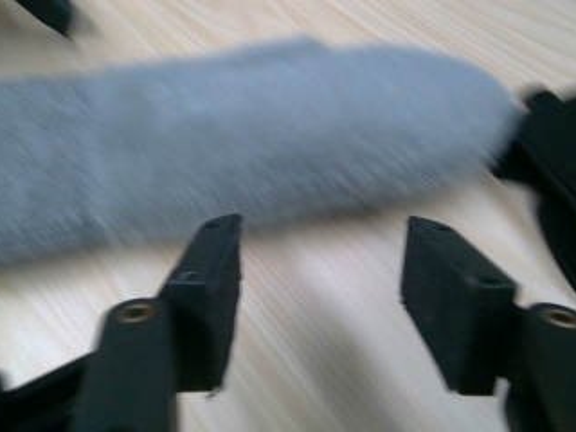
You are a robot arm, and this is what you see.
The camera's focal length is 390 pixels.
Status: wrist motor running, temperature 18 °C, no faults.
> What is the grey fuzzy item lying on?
A light wood-grain surface
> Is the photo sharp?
No, the photo is rather blurry.
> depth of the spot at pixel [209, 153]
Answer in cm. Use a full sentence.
The image puts the spot at pixel [209, 153] at a depth of 14.6 cm.
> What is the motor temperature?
The motor temperature is 18 °C.
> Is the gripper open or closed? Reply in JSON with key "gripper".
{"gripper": "open"}
